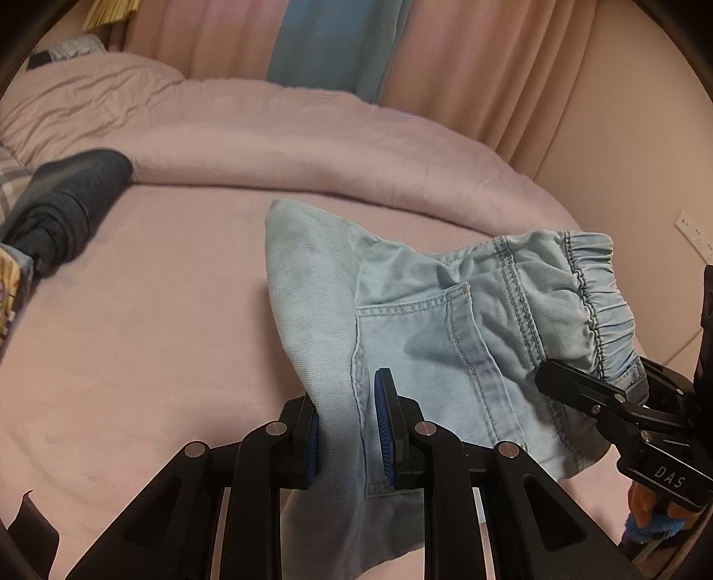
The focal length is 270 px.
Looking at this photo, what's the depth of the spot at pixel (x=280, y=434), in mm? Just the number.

72

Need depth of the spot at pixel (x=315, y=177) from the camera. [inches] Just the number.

14.0

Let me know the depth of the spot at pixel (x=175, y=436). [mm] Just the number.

126

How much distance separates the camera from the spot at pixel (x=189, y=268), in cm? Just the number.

22.2

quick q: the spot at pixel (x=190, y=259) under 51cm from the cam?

yep

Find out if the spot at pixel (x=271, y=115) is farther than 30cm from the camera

yep

